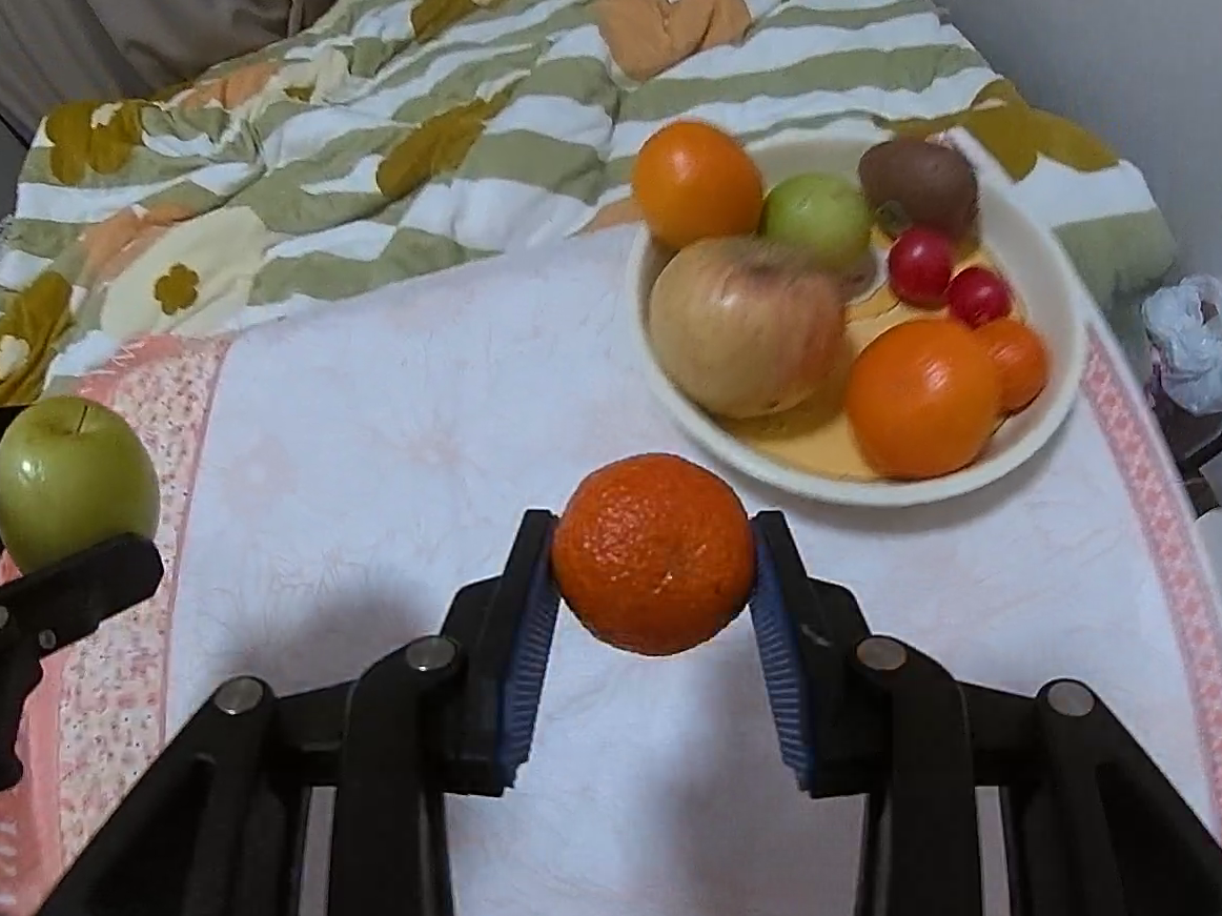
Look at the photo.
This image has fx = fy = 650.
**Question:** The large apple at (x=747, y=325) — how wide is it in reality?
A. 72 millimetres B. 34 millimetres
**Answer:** A

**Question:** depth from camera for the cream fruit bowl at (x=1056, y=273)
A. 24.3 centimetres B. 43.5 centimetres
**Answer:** A

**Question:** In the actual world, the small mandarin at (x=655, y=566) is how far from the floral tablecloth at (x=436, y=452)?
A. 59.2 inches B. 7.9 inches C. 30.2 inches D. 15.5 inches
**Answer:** B

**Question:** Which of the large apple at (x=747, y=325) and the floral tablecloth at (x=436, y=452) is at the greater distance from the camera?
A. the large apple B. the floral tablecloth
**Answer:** B

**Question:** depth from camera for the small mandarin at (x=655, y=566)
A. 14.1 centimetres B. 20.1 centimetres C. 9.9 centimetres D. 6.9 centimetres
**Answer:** C

